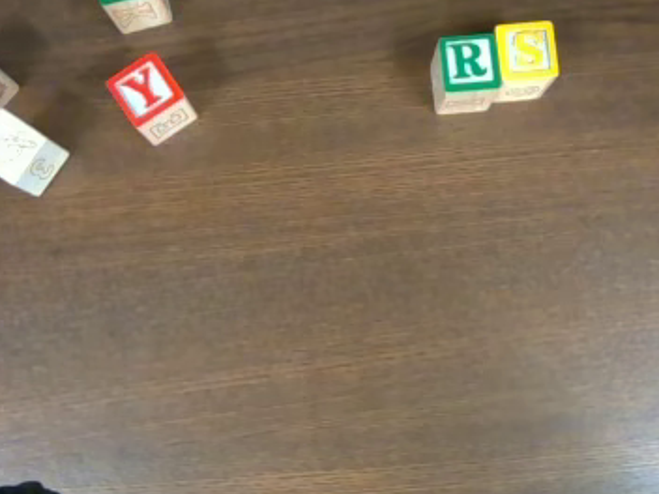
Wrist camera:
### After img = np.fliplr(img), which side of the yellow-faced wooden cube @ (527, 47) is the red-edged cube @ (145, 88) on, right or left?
right

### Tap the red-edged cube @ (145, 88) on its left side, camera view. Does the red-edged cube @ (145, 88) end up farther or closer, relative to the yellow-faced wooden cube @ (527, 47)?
closer

